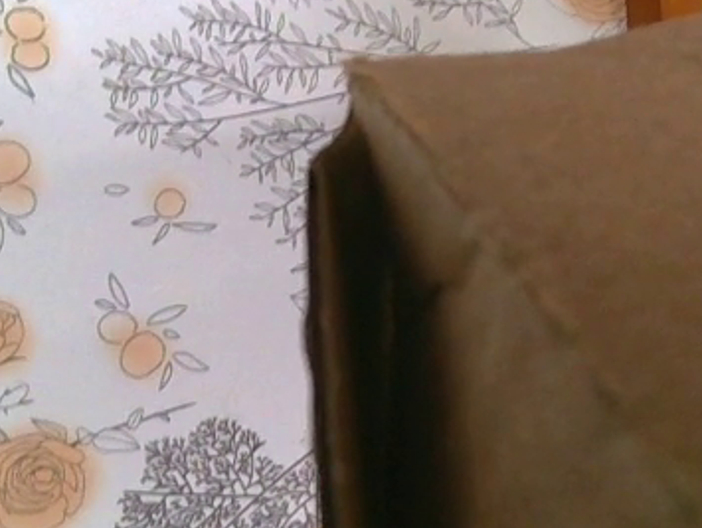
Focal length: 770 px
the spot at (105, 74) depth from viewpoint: 0.214 m.
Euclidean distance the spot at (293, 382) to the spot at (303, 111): 0.082 m.
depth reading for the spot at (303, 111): 0.235 m.
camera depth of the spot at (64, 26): 0.210 m.
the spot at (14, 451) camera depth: 0.201 m.
